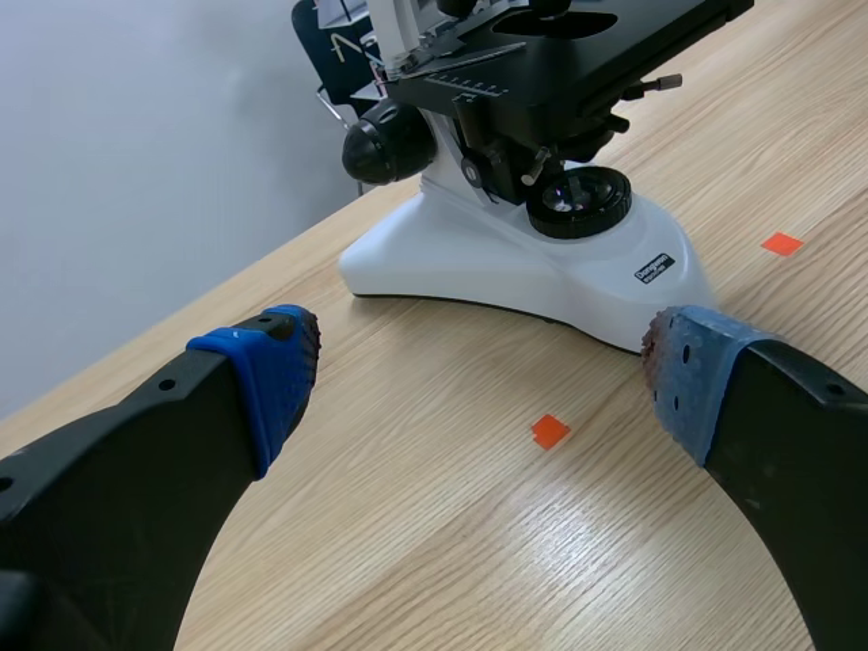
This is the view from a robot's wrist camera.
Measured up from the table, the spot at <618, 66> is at 18.0 cm.
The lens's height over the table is 27.9 cm.
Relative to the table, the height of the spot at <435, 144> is 11.7 cm.
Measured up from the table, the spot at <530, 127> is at 17.4 cm.
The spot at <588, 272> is 6.1 cm above the table.
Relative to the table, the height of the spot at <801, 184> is 0.0 cm.
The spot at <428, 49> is 18.5 cm above the table.
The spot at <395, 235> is 5.6 cm above the table.
